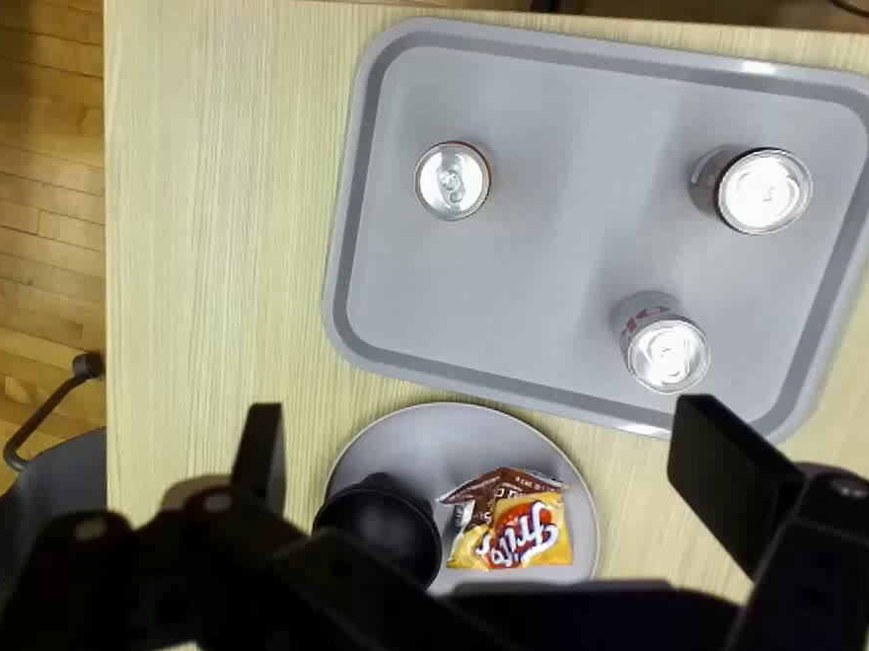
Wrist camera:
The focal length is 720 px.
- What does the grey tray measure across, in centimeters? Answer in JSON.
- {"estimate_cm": 41.3}
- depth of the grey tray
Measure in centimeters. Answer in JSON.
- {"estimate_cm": 61.2}
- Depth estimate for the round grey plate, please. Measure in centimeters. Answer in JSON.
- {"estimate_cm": 68.2}
